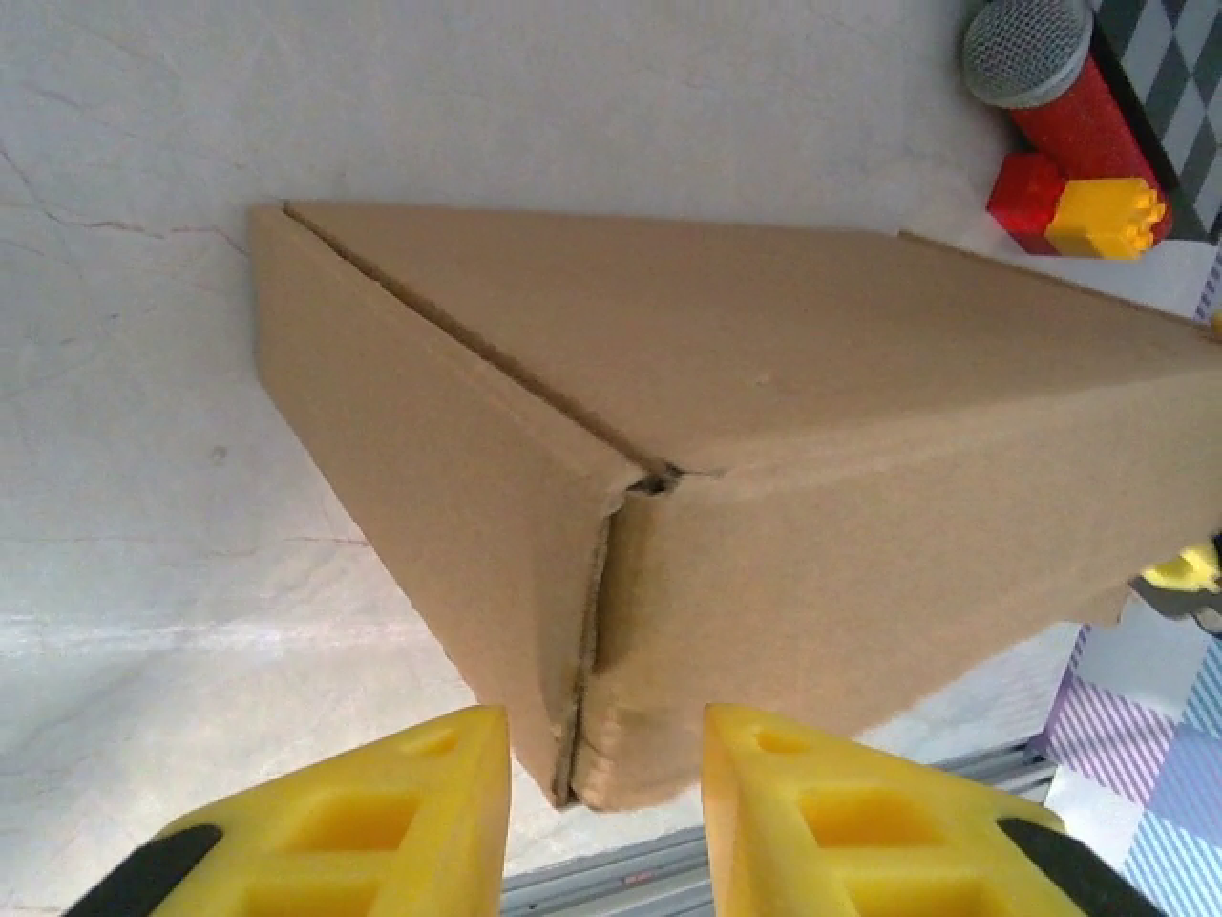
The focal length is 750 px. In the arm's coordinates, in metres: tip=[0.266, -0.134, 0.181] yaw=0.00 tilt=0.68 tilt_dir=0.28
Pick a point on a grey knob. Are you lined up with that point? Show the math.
Grey knob: pixel (1026, 46)
Spot straight below the gripper: (572, 717)
Error right in the image ≈ 0.319 m
Error up in the image ≈ 0.142 m
Image right, in the arm's axes = (cos(yaw), sin(yaw)) = (cos(0.00), sin(0.00)) = (1.000, 0.000)
Image up, in the arm's axes = (-sin(yaw), cos(yaw)) = (0.000, 1.000)
Move = error right × image right + error up × image up = 0.319 × (1.000, 0.000) + 0.142 × (0.000, 1.000) = (0.319, 0.142) m
Target = tip + move = (0.266, -0.134) + (0.319, 0.142) = (0.585, 0.008) m
Length of the move = √(0.319² + 0.142²) = 0.349 m
Lined up (within 0.02 m)? 0.349 ≥ 0.02, so no
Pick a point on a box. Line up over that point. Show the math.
Box: pixel (764, 421)
Spot straight below the gripper: (572, 717)
Error right in the image ≈ 0.030 m
Error up in the image ≈ 0.036 m
Image right, in the arm's axes = (cos(yaw), sin(yaw)) = (cos(0.00), sin(0.00)) = (1.000, 0.000)
Image up, in the arm's axes = (-sin(yaw), cos(yaw)) = (0.000, 1.000)
Move = error right × image right + error up × image up = 0.030 × (1.000, 0.000) + 0.036 × (0.000, 1.000) = (0.030, 0.036) m
Target = tip + move = (0.266, -0.134) + (0.030, 0.036) = (0.296, -0.098) m
Length of the move = √(0.030² + 0.036²) = 0.047 m
Lined up to begin with (within 0.02 m)? 0.047 ≥ 0.02, so no
